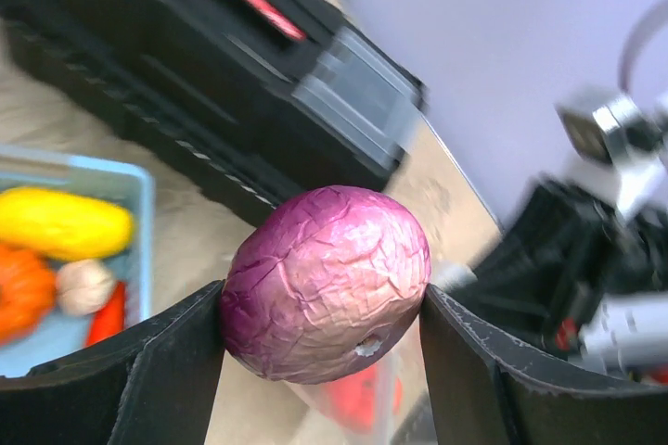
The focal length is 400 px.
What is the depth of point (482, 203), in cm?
82.2
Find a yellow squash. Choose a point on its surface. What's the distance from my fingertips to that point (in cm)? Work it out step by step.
Where the fingertips would meet: pixel (324, 290), depth: about 14.8 cm
Yellow squash: pixel (65, 224), depth: about 34.7 cm
Ahead = object depth - fingertip depth = 34.7 - 14.8 = 19.9 cm
Right of the fingertips: about -23.8 cm
Down from the fingertips: about -2.4 cm
Straight-line distance = sqrt(ahead^2 + right^2 + down^2) = sqrt(19.9^2 + (-23.8)^2 + (-2.4)^2) = 31.1 cm
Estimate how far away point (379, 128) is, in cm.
39.3
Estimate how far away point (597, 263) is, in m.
0.25
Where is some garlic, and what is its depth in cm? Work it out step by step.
Location: (83, 277)
Edge pixels: (86, 260), (86, 314)
Apparent span = 314 - 260 = 54 px
Real span: about 4.9 cm
Depth = focal length * real span / apparent span = 400 * 4.9 / 54 = 36.3 cm
